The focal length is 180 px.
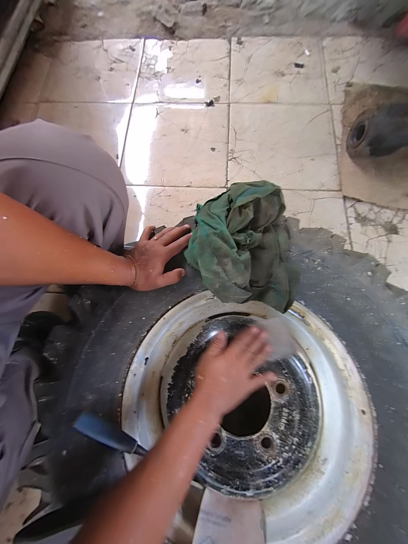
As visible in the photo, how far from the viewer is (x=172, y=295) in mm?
367

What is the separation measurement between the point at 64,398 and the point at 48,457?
88mm

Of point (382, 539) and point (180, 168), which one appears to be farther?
point (180, 168)

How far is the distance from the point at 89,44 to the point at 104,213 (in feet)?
4.137

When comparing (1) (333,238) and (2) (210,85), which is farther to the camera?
(2) (210,85)

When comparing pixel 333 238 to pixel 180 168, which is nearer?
pixel 333 238

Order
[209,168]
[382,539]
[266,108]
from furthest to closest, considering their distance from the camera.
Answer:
[266,108], [209,168], [382,539]

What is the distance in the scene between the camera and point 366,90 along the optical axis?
0.734m

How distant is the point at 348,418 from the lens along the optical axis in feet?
1.092

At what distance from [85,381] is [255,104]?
3.509 ft

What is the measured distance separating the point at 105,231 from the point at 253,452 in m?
0.464

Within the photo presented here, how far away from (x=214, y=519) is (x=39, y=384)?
38.6 cm

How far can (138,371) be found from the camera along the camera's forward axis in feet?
1.166

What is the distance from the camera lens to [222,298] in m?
0.320

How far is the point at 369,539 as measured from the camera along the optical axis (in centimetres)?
27.2

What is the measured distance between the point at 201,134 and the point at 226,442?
94.0 cm

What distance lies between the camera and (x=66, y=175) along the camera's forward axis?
0.620ft

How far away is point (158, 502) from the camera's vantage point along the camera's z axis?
20.3cm

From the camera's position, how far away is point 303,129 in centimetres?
70.4

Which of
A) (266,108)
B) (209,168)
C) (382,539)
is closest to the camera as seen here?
(382,539)

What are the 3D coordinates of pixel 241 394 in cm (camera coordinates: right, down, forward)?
(6.7, 21.8, 31.9)

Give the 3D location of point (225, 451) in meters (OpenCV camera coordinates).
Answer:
(0.039, 0.333, 0.333)

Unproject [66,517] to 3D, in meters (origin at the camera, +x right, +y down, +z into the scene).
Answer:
(-0.195, 0.347, 0.254)
